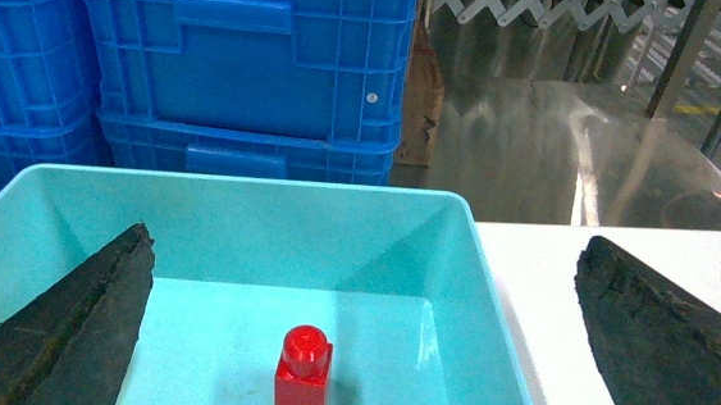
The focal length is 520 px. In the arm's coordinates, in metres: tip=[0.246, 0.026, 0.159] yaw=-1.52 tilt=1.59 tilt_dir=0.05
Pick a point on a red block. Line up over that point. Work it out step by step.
Red block: at (305, 372)
Spot straight below the gripper: below the picture
Offset right in the picture ≈ -0.011 m
Offset up in the picture ≈ 0.115 m
Picture right, in the arm's axes = (cos(yaw), sin(yaw)) = (cos(-1.52), sin(-1.52)) = (0.051, -0.999)
Picture up, in the arm's axes = (-sin(yaw), cos(yaw)) = (0.999, 0.051)
Move = offset right × picture right + offset up × picture up = -0.011 × (0.051, -0.999) + 0.115 × (0.999, 0.051) = (0.114, 0.017) m
Goal = tip + move = (0.246, 0.026) + (0.114, 0.017) = (0.360, 0.043) m
Length of the move = √(0.114² + 0.017²) = 0.115 m
Already lined up (within 0.02 m)? 0.115 ≥ 0.02, so no
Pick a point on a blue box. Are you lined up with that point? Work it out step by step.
Blue box: at (223, 221)
Spot straight below the gripper: below the picture
Offset right in the picture ≈ -0.075 m
Offset up in the picture ≈ 0.220 m
Picture right, in the arm's axes = (cos(yaw), sin(yaw)) = (cos(-1.52), sin(-1.52)) = (0.051, -0.999)
Picture up, in the arm's axes = (-sin(yaw), cos(yaw)) = (0.999, 0.051)
Move = offset right × picture right + offset up × picture up = -0.075 × (0.051, -0.999) + 0.220 × (0.999, 0.051) = (0.216, 0.086) m
Goal = tip + move = (0.246, 0.026) + (0.216, 0.086) = (0.462, 0.112) m
Length of the move = √(0.216² + 0.086²) = 0.232 m
Lined up (within 0.02 m)? 0.232 ≥ 0.02, so no
